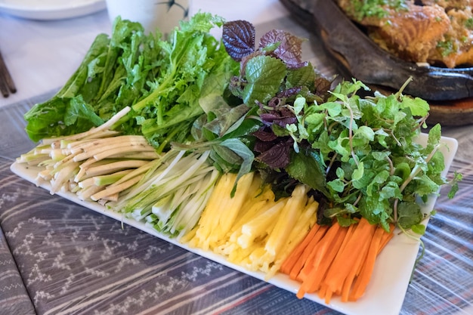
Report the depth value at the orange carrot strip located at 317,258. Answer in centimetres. Roughly 58.5 cm
